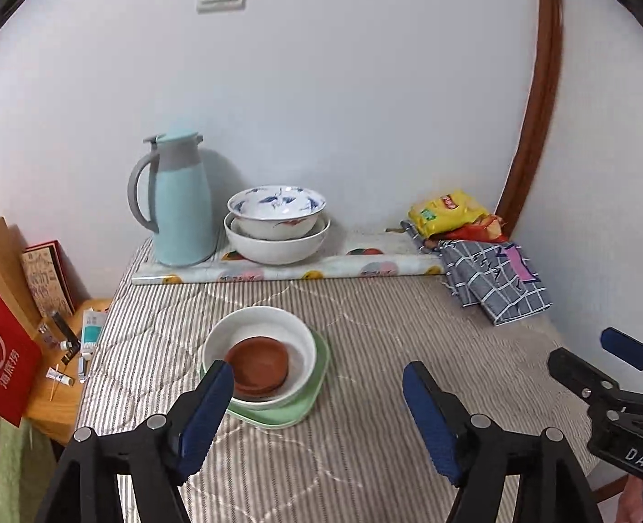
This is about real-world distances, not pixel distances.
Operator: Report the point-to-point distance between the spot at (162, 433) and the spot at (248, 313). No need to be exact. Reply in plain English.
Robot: The spot at (162, 433) and the spot at (248, 313) sit about 0.26 meters from each other.
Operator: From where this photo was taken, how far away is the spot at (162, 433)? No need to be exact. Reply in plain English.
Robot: In this image, the depth of the spot at (162, 433) is roughly 0.06 meters.
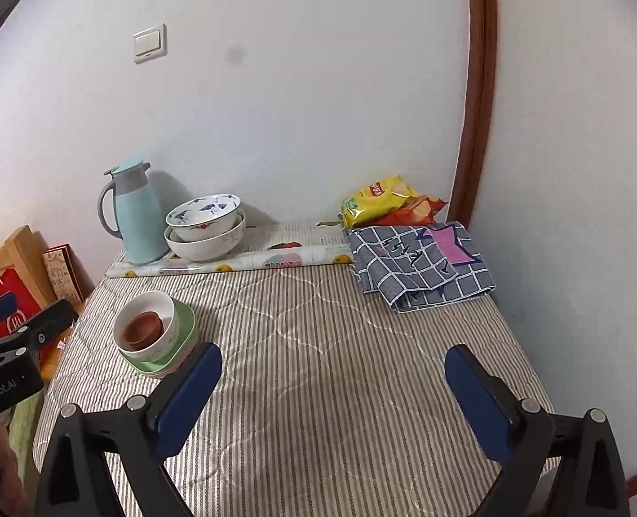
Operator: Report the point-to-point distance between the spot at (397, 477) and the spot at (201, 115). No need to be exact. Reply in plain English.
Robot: The spot at (397, 477) and the spot at (201, 115) sit about 0.76 meters from each other.
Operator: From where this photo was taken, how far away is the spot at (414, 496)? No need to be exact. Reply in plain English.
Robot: In this image, the depth of the spot at (414, 496) is roughly 0.22 meters.
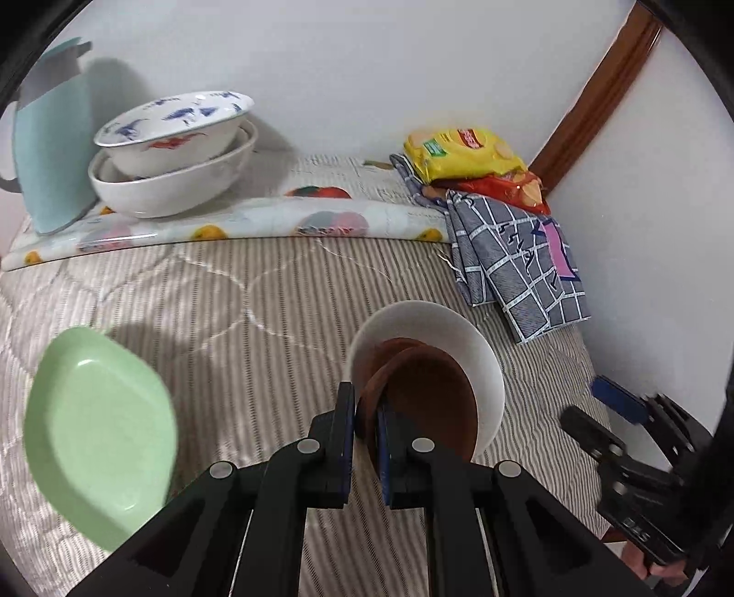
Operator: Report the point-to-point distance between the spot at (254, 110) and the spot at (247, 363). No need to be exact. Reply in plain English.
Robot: The spot at (254, 110) and the spot at (247, 363) sit about 0.34 meters from each other.
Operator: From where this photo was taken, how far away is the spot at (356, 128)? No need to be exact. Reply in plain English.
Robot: In this image, the depth of the spot at (356, 128) is roughly 0.36 meters.
